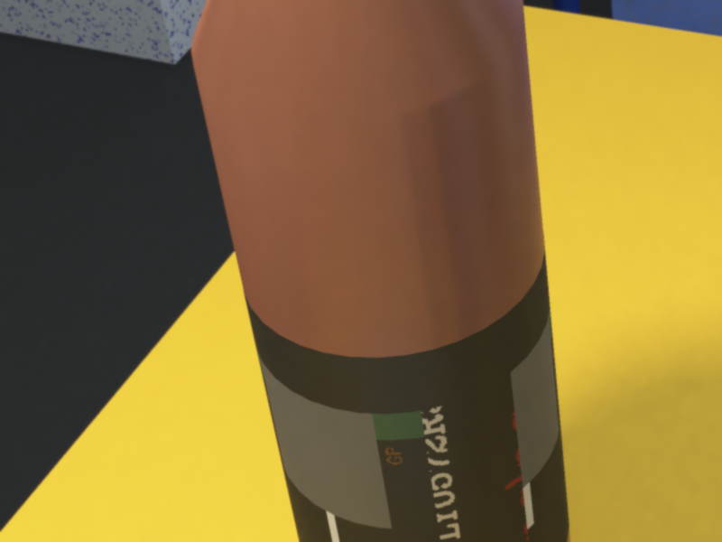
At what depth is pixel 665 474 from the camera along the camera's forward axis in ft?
2.203

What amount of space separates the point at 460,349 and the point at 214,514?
0.673ft

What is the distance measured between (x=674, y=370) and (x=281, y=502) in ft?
0.518

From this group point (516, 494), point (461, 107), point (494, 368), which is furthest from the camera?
point (516, 494)

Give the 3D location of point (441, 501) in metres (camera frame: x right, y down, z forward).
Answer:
(0.023, 0.067, 0.543)

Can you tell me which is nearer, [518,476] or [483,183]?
[483,183]

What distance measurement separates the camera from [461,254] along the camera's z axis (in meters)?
0.491

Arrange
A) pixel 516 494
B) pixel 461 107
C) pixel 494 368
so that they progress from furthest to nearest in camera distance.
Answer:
1. pixel 516 494
2. pixel 494 368
3. pixel 461 107

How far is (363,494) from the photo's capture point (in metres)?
0.544

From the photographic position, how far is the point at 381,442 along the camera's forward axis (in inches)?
20.76

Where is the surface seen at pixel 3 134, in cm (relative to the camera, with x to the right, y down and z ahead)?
(-45.0, -17.2, 235.5)

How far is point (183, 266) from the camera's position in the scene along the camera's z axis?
2.100m

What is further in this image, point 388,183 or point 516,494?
point 516,494

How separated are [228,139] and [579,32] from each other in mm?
450

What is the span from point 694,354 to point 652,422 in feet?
0.131

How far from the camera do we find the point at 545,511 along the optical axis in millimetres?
572

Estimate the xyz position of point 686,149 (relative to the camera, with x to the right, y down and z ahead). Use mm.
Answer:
(142, -53, 819)

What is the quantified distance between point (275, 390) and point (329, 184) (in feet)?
0.304

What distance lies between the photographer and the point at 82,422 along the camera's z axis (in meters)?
1.921

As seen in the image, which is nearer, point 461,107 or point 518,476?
point 461,107

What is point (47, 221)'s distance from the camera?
2.198 metres

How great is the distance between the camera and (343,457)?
1.760 ft

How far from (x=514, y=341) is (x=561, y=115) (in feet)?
1.129
